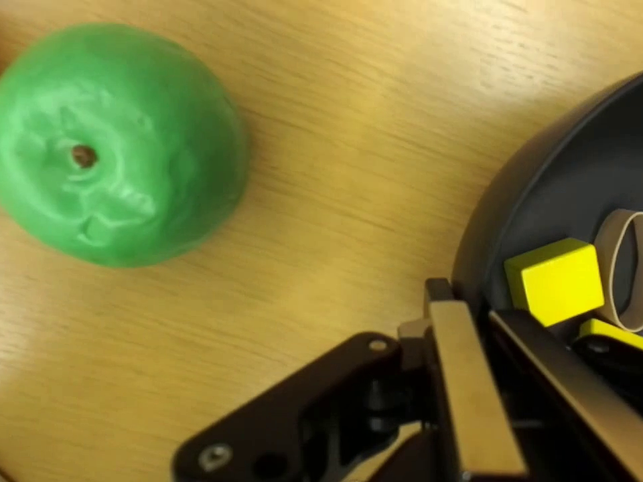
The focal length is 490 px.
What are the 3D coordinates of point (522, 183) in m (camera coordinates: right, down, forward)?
(0.054, -0.015, 0.128)

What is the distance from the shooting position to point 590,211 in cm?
19.1

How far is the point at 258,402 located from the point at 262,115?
14.0 cm

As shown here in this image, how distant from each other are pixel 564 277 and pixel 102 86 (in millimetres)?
169

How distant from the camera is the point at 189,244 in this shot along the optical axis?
6.67 inches

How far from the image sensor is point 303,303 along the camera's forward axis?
0.228 m

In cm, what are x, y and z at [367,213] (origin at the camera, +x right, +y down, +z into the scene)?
(2.1, -1.2, 21.7)

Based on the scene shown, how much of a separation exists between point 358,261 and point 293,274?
3.0cm

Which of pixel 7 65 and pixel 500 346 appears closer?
pixel 500 346

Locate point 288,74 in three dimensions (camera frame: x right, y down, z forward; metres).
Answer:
(-0.013, -0.069, 0.205)

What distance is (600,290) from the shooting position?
0.615ft

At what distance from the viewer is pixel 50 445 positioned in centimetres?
24.8

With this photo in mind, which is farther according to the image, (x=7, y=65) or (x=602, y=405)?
(x=7, y=65)

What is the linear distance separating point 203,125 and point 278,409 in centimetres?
9.5

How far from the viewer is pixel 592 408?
8.7 centimetres

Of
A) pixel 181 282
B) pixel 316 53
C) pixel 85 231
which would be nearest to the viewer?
pixel 85 231

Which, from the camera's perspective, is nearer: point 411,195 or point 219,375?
point 411,195

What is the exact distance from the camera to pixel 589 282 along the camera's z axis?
0.609 ft

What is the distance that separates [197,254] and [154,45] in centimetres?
9.2

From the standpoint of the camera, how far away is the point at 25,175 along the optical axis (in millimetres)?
145

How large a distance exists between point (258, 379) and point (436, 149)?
13.5 cm

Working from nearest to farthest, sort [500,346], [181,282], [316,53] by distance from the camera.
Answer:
1. [500,346]
2. [316,53]
3. [181,282]

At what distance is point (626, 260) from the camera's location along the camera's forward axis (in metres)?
0.201
